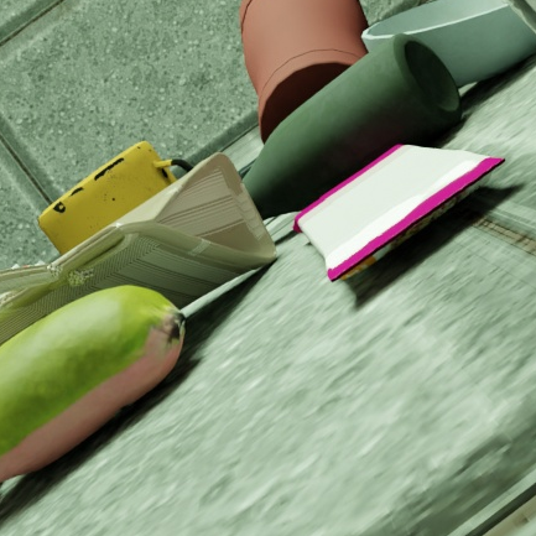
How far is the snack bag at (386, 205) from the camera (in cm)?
45.9
